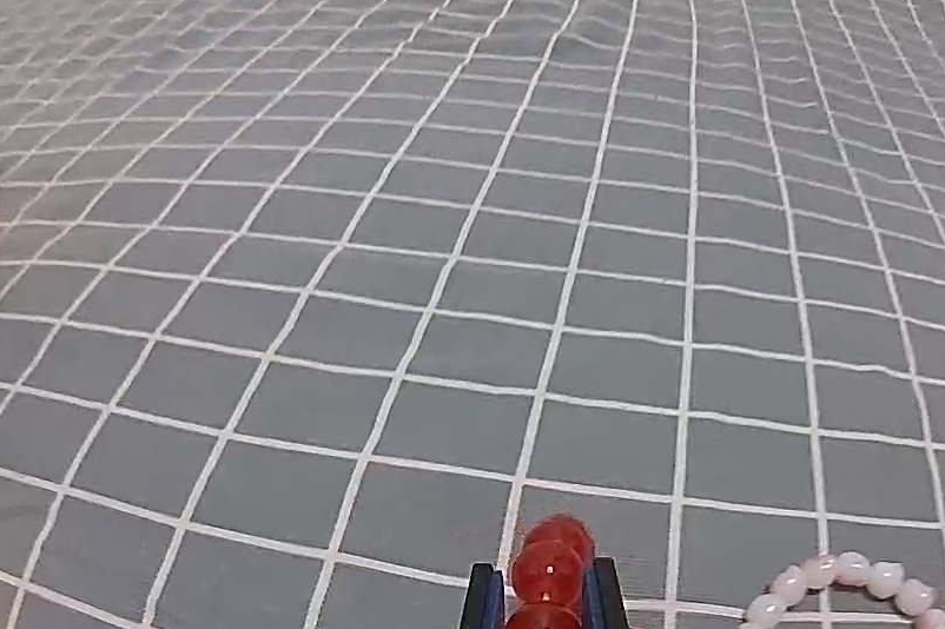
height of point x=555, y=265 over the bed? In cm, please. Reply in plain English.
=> It's 0.0 cm up.
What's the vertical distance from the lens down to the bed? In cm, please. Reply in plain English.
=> The camera is at 18.8 cm.
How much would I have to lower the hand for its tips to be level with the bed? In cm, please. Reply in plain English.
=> The drop is 6.5 cm.
